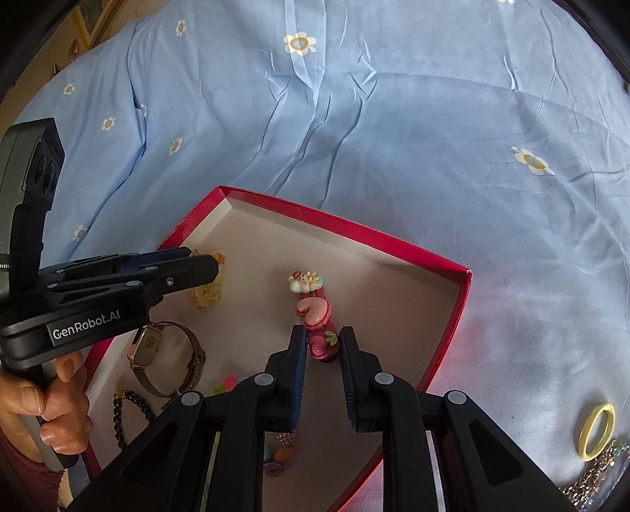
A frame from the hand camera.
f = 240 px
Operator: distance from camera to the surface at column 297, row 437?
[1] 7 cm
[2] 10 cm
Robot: [2]
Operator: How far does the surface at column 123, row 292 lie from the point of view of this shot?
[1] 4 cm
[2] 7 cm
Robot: [2]
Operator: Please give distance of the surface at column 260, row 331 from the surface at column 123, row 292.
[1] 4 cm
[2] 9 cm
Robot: [2]
